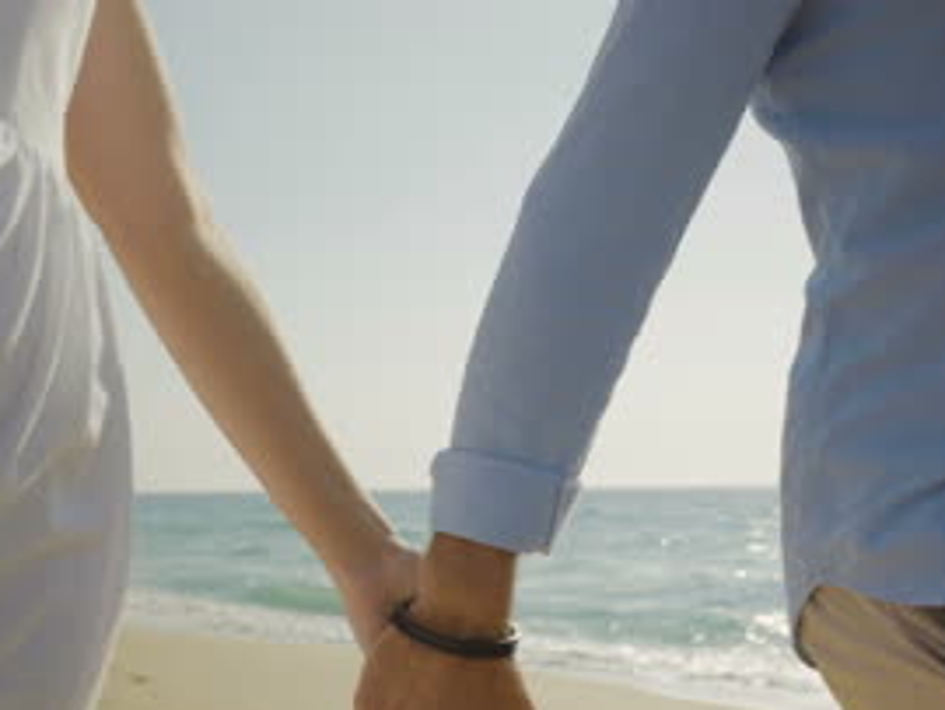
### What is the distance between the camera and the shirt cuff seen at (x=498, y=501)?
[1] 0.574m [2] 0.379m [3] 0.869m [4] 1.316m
[4]

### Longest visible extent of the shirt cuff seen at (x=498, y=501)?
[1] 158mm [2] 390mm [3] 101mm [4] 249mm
[3]

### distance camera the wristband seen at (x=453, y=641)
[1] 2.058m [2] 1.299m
[2]

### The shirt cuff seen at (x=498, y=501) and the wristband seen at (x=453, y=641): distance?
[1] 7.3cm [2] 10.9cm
[2]

